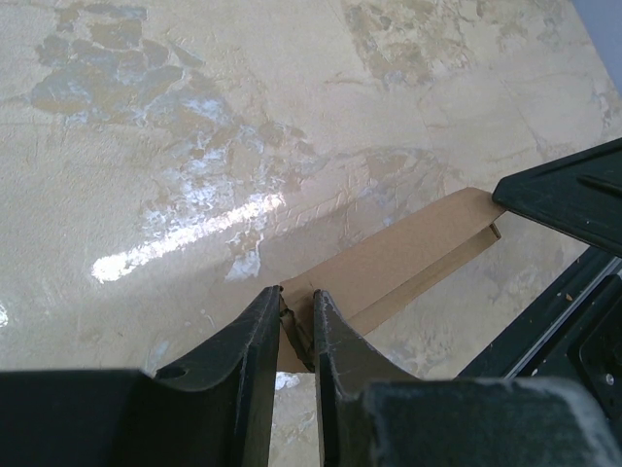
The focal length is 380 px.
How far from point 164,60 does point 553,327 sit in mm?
376

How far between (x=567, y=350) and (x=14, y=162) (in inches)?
16.63

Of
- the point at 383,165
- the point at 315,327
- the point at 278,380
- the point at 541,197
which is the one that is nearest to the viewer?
the point at 315,327

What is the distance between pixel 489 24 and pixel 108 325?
44.4cm

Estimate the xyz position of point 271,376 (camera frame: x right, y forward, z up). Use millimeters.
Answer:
(-13, 111, -41)

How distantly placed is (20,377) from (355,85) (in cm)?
29.7

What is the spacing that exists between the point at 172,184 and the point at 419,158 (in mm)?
192

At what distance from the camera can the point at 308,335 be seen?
14.1 centimetres

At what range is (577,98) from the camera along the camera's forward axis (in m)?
0.444

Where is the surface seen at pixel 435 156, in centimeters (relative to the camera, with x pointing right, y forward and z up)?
(9.9, 31.6, 6.7)

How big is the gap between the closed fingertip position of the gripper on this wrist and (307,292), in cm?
0.5

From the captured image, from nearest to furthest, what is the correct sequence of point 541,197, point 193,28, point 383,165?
point 541,197, point 193,28, point 383,165

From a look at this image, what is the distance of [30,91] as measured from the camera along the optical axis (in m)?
0.195

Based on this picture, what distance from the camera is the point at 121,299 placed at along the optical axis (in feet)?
0.632

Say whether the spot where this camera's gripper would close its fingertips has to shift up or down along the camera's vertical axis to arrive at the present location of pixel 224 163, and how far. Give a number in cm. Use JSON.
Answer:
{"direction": "up", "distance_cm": 6.9}

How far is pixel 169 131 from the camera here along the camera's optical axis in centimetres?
22.2

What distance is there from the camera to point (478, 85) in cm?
36.5

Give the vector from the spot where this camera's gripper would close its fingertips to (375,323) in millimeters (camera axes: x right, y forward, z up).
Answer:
(33, 15, -13)

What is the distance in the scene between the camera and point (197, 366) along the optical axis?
0.253ft

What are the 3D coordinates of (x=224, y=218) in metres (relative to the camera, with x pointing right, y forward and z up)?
(-0.055, 0.225, 0.011)

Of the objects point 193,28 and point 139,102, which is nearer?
point 139,102

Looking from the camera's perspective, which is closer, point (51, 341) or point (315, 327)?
point (315, 327)

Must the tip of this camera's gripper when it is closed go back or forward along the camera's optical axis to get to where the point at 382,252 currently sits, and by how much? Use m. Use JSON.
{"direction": "forward", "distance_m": 0.020}

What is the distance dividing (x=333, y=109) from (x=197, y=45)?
101mm

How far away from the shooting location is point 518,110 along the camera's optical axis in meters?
0.385

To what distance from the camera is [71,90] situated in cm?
20.4

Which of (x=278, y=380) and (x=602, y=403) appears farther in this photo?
(x=602, y=403)
